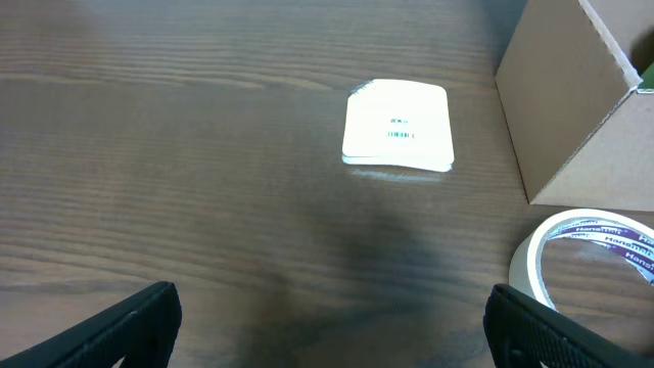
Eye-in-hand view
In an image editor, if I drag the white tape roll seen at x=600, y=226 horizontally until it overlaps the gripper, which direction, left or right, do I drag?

left

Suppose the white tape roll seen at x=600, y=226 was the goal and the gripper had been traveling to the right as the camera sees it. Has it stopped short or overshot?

stopped short

